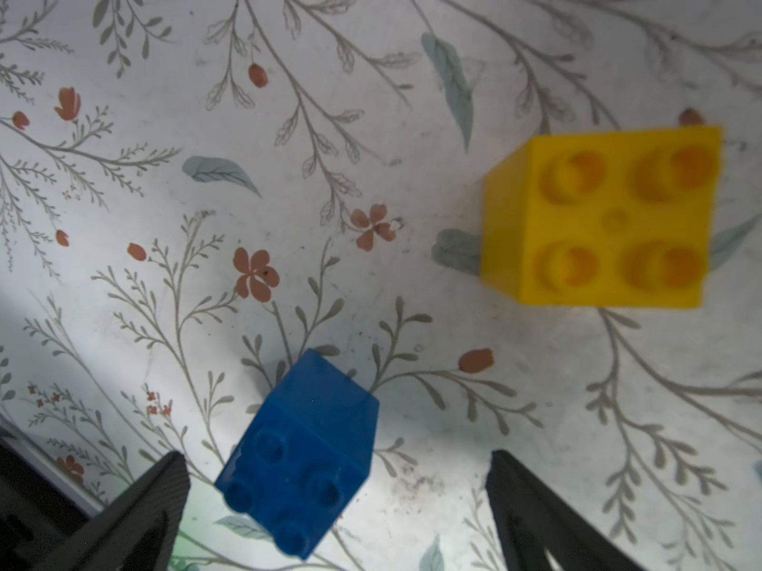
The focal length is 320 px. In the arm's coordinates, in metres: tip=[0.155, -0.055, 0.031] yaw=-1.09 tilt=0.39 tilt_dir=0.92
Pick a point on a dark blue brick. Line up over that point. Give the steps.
Dark blue brick: pixel (303, 445)
Going straight down, the gripper lands at: (334, 466)
Gap right in the image: about -0.006 m
Gap up in the image: about 0.013 m
Image right, in the arm's axes = (cos(yaw), sin(yaw)) = (cos(-1.09), sin(-1.09)) = (0.462, -0.887)
Image up, in the arm's axes = (-sin(yaw), cos(yaw)) = (0.887, 0.462)
Move = gap right * image right + gap up * image up = -0.006 * (0.462, -0.887) + 0.013 * (0.887, 0.462) = (0.009, 0.011) m
Target = tip + move = (0.155, -0.055) + (0.009, 0.011) = (0.164, -0.044) m
Distance to move = sqrt(0.009^2 + 0.011^2) = 0.014 m
Lined up before the move (within 0.02 m)? 0.014 < 0.02, so yes
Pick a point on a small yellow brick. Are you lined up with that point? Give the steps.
Small yellow brick: pixel (600, 218)
Going straight down, the gripper lands at: (334, 466)
Gap right in the image: about 0.057 m
Gap up in the image: about 0.066 m
Image right, in the arm's axes = (cos(yaw), sin(yaw)) = (cos(-1.09), sin(-1.09)) = (0.462, -0.887)
Image up, in the arm's axes = (-sin(yaw), cos(yaw)) = (0.887, 0.462)
Move = gap right * image right + gap up * image up = 0.057 * (0.462, -0.887) + 0.066 * (0.887, 0.462) = (0.085, -0.020) m
Target = tip + move = (0.155, -0.055) + (0.085, -0.020) = (0.240, -0.075) m
Distance to move = sqrt(0.085^2 + (-0.020)^2) = 0.087 m
Lined up (within 0.02 m)? 0.087 >= 0.02, so no
